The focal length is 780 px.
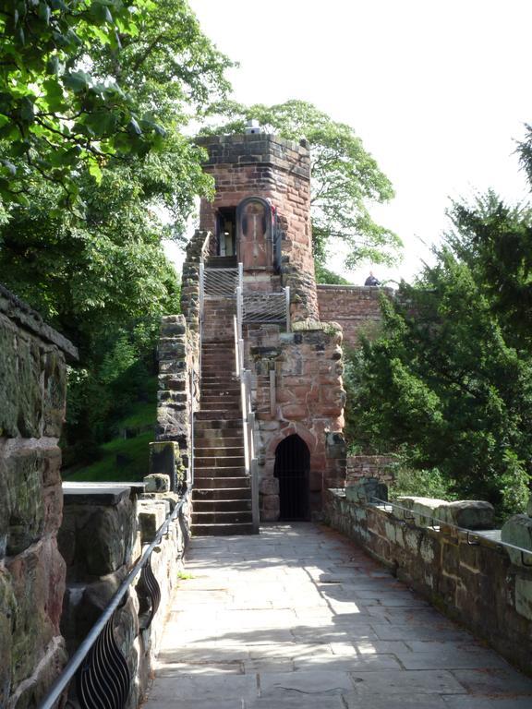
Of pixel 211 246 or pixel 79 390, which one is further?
pixel 211 246

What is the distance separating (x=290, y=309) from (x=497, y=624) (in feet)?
53.5

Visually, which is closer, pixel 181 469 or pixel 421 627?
pixel 421 627

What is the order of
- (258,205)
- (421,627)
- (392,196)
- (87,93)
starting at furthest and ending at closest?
(392,196)
(258,205)
(421,627)
(87,93)

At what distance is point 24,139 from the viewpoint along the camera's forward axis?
14.8 ft

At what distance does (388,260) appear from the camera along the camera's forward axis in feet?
110

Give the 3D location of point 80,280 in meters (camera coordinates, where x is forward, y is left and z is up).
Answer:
(14.84, 3.54, 1.42)

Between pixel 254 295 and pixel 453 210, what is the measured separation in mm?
10477

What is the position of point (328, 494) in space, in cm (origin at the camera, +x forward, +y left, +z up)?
(1376, -111, -248)

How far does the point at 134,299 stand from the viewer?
1569 centimetres

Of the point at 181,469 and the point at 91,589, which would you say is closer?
the point at 91,589

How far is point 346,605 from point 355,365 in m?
16.6

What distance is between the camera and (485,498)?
12492 millimetres

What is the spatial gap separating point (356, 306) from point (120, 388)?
9076 millimetres

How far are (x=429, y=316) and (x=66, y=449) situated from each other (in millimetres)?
10982

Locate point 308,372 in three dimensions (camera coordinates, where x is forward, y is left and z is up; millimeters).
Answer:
(15055, -833, -349)

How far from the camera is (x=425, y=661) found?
16.3 ft

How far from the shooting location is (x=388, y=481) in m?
17.5

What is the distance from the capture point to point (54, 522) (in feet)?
7.83

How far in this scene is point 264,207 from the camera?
25047mm

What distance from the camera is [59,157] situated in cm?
466

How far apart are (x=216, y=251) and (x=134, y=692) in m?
22.0

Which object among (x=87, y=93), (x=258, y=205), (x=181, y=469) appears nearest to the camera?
(x=87, y=93)
